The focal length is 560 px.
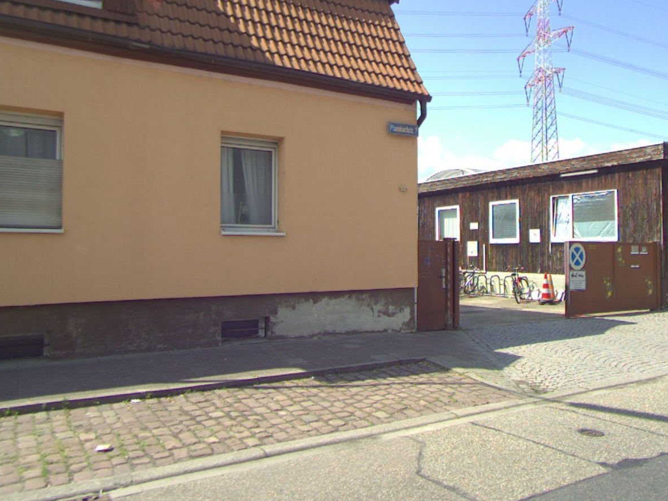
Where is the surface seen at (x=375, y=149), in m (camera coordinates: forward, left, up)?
(9.53, -0.72, 1.67)

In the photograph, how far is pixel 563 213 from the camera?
16706 millimetres

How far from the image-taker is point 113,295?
24.3 feet

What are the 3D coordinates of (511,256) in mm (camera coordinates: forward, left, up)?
(18587, -5944, -190)

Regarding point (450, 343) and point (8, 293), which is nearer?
point (8, 293)

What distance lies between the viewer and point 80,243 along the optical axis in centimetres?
723

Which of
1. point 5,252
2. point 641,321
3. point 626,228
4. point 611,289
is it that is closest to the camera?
point 5,252

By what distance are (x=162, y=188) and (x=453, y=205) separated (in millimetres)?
14954

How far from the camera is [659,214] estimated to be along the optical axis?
47.2 ft

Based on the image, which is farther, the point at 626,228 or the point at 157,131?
the point at 626,228

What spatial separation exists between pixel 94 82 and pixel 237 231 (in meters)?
2.71

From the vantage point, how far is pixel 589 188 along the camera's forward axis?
1606 centimetres

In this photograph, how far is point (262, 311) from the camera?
8526 mm

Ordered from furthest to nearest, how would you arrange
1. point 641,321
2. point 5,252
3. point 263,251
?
point 641,321, point 263,251, point 5,252

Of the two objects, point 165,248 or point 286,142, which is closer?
point 165,248

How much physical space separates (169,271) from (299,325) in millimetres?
2231

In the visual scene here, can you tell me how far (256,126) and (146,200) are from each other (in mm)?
1969

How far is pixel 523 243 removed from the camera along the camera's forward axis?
18186 mm

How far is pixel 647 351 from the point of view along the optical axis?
8.30 meters

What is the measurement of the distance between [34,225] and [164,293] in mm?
1813

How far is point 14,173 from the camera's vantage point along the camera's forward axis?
7.09 m

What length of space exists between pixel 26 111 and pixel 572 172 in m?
14.5

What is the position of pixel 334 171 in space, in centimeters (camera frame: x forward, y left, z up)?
(911, -1, 124)
